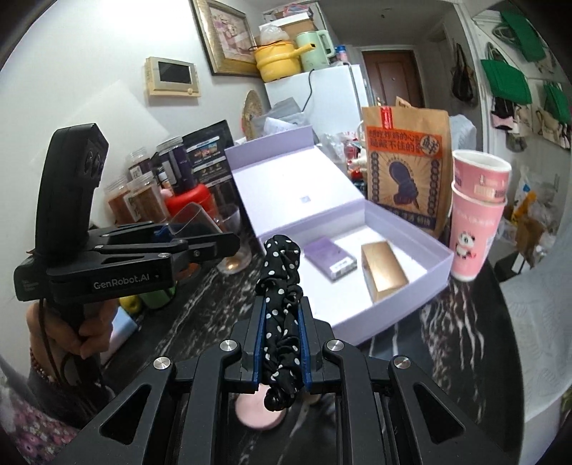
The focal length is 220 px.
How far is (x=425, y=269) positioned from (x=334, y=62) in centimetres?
115.5

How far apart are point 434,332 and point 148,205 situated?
498mm

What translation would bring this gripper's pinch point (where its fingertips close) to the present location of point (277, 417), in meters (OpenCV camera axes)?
(-0.005, 0.128, 0.033)

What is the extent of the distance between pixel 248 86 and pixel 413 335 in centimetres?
125.4

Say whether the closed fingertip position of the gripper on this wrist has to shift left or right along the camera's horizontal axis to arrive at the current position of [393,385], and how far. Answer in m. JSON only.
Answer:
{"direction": "right", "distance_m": 0.036}

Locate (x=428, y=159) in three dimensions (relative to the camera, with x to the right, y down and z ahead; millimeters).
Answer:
(230, -133, 271)

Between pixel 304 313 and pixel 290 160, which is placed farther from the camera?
pixel 290 160

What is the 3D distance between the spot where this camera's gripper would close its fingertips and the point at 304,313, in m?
0.030

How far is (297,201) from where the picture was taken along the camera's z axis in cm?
41.3

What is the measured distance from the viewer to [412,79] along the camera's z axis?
2365 mm

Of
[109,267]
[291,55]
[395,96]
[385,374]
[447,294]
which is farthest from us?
[395,96]

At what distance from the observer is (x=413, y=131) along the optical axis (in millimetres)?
263

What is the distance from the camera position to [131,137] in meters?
0.405

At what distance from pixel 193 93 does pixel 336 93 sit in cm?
66.8

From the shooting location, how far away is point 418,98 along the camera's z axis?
2.530m

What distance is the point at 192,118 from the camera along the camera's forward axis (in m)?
0.653

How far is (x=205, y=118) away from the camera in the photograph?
711mm

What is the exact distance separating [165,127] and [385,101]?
3.664 m

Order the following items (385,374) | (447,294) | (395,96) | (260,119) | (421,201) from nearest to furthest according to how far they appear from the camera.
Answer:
(385,374) → (447,294) → (421,201) → (260,119) → (395,96)

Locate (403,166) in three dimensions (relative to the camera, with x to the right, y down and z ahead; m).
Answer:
(0.205, -0.131, 0.313)

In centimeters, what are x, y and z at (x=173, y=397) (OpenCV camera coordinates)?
(-3.7, 5.2, 5.5)

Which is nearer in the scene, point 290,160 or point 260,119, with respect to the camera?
point 290,160

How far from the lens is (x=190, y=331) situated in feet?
1.009

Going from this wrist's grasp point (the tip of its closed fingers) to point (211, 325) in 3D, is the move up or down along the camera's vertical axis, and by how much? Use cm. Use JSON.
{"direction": "down", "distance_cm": 8.8}

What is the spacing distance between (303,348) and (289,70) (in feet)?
3.930

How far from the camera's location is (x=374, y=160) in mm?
350

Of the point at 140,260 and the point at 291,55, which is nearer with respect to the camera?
the point at 140,260
